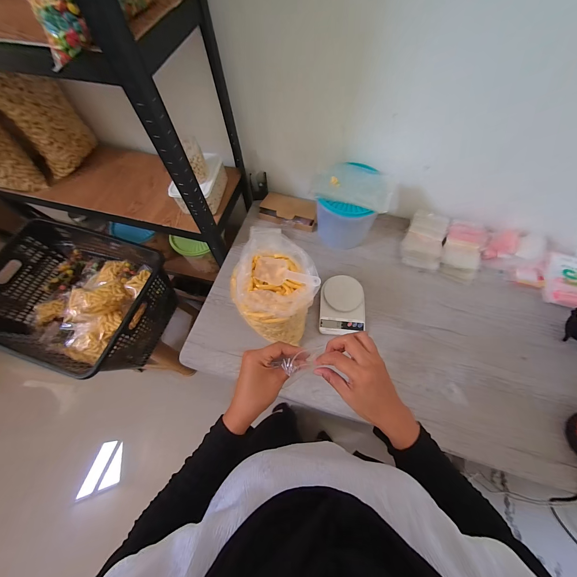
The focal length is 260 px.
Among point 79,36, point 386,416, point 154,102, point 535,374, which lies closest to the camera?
point 386,416

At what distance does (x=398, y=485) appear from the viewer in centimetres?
28.0

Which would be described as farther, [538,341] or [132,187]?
[132,187]

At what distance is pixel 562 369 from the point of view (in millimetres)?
709

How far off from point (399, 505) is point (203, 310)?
666 millimetres

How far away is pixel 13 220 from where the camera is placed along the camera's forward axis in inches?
50.15

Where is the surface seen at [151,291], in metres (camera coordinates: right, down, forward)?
(-0.453, 0.011, 0.852)

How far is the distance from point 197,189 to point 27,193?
0.709m

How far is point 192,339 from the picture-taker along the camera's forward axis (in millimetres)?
765

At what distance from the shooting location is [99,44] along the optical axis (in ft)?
1.283

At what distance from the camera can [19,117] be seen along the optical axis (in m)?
0.787

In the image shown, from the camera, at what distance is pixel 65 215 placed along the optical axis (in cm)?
117.1

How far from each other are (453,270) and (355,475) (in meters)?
0.724

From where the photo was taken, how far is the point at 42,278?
39.74 inches

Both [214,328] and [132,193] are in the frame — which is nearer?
[214,328]

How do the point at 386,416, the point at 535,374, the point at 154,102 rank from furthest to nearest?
the point at 535,374 → the point at 154,102 → the point at 386,416

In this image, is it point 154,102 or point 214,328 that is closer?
point 154,102

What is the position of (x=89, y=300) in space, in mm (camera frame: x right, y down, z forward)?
(-671, 39, 870)

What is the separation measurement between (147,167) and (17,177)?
41.1cm

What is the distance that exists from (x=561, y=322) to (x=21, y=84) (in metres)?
1.661

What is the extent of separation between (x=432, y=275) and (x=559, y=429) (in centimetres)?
47.2

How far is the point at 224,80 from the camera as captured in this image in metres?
0.678

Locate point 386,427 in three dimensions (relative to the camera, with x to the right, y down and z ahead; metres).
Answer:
(0.128, 0.182, 0.337)
